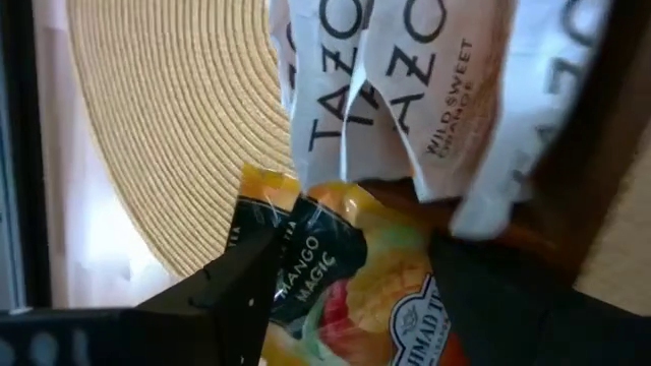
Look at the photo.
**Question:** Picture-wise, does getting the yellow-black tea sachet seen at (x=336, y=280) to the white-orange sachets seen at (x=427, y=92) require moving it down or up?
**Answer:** Up

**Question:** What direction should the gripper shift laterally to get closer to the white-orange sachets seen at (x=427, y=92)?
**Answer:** Right

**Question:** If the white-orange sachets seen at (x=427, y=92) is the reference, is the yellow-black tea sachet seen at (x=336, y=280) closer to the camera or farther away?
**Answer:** Farther

